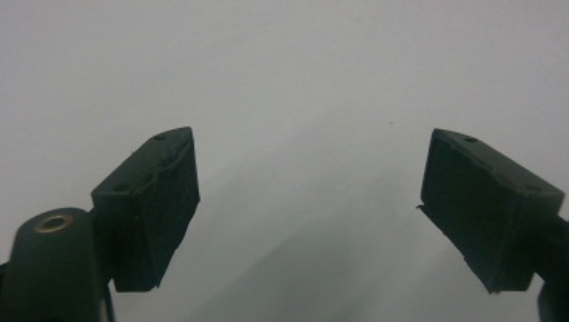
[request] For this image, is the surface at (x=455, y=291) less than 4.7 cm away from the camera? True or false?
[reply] False
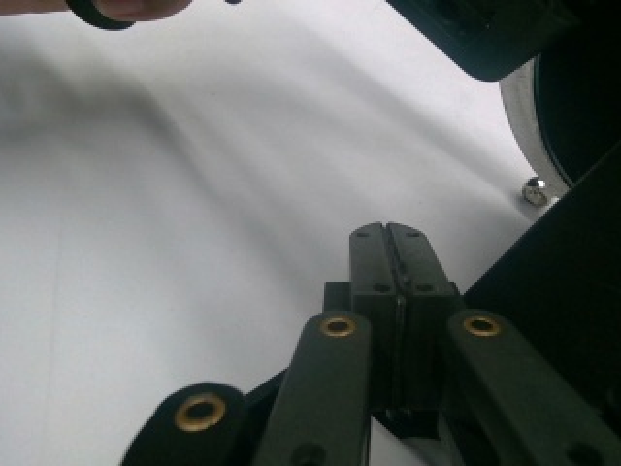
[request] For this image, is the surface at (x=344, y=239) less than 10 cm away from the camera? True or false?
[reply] False
